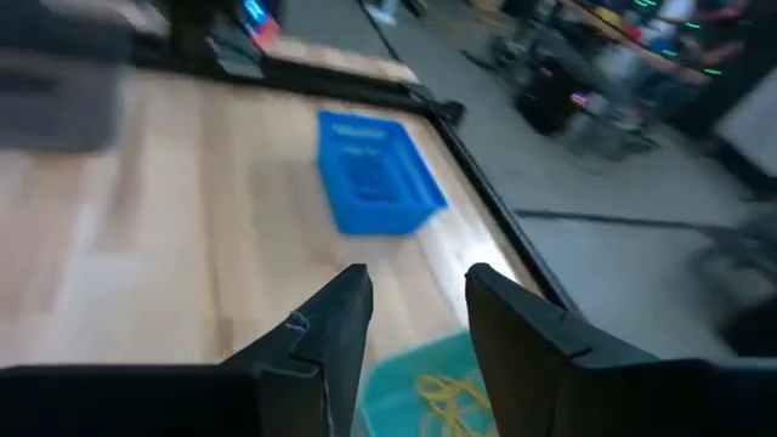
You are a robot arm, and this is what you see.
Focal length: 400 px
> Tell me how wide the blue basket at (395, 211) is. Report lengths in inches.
4.7 in
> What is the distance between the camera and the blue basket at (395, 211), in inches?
15.3 in
